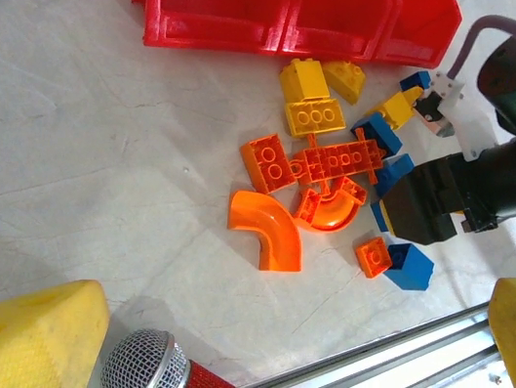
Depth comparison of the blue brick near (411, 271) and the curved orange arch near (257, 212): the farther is the blue brick.
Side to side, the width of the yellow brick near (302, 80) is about 4.4 cm.
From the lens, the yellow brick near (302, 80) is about 36.7 cm away.
